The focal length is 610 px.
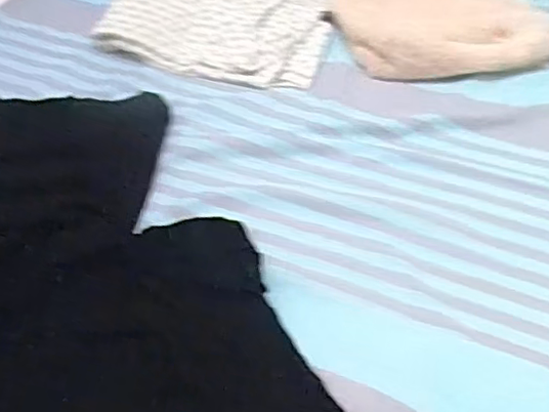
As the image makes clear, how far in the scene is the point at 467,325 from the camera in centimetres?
61.0

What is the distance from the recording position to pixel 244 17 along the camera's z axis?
2.989 feet

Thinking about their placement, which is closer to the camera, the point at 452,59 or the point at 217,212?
the point at 217,212

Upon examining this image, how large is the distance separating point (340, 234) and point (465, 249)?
0.135m

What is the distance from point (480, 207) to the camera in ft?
2.314

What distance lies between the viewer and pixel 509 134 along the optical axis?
0.806 m

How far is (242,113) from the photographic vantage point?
0.796 meters

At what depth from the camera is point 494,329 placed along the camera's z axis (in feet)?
1.986

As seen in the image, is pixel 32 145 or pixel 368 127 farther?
pixel 368 127

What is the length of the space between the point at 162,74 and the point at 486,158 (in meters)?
0.444

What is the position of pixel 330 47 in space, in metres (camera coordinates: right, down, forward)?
(0.080, -0.227, 0.919)

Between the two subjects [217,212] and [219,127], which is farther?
[219,127]

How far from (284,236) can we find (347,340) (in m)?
0.130

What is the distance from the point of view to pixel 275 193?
0.692 metres

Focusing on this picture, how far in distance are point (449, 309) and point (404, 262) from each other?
0.219 ft

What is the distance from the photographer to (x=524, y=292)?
62.8 cm

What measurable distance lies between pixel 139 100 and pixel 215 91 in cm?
10.0

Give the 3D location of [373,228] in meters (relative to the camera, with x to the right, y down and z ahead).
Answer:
(0.108, 0.025, 0.674)

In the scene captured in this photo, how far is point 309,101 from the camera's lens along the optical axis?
828 millimetres

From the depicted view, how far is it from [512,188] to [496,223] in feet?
0.207

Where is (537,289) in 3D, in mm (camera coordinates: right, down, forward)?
(269, 86, 630)

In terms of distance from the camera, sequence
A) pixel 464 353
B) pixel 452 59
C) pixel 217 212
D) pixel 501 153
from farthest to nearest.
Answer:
1. pixel 452 59
2. pixel 501 153
3. pixel 217 212
4. pixel 464 353

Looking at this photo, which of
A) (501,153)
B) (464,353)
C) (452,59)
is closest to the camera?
(464,353)
